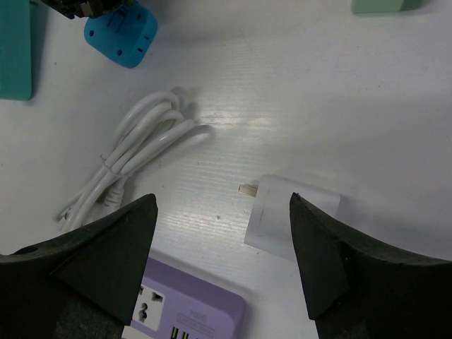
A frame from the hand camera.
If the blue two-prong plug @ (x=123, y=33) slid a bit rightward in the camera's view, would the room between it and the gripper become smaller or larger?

smaller

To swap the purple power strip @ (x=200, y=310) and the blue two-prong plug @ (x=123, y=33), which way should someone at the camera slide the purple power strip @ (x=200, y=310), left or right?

left

